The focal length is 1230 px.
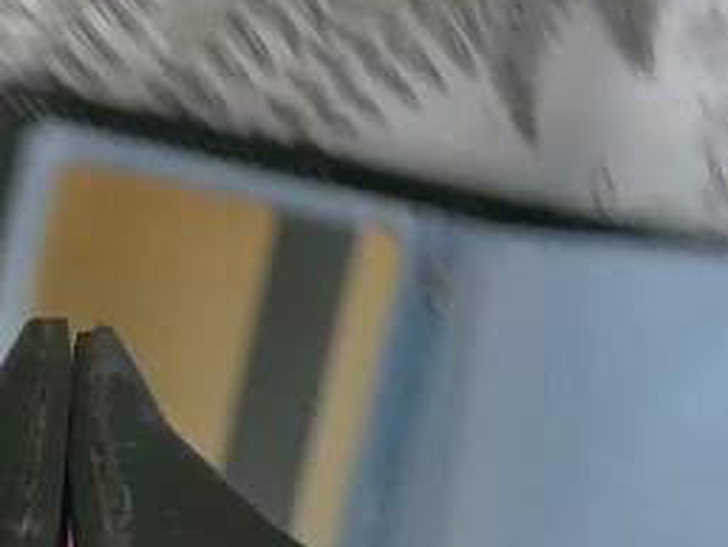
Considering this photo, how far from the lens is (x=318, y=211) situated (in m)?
0.19

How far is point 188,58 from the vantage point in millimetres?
194

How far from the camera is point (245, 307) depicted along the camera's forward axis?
7.46 inches

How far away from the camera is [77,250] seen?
0.19 meters

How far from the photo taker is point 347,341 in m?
0.19

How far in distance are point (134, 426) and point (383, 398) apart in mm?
88

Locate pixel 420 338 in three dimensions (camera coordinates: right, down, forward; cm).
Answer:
(0.7, 1.0, 19.4)

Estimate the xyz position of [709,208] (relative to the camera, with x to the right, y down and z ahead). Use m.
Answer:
(0.049, -0.010, 0.196)

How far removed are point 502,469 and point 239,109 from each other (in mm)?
68

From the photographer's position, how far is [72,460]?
0.326 feet

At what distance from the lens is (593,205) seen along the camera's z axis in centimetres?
19.6

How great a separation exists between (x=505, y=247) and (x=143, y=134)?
5.9cm

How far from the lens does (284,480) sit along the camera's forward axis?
19.2cm

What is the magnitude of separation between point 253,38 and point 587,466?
0.08 m

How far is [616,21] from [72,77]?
83mm

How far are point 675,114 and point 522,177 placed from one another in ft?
0.08

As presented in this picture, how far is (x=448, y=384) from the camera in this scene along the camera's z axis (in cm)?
19.7

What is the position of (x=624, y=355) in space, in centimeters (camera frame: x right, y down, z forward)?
(3.7, 1.2, 19.8)
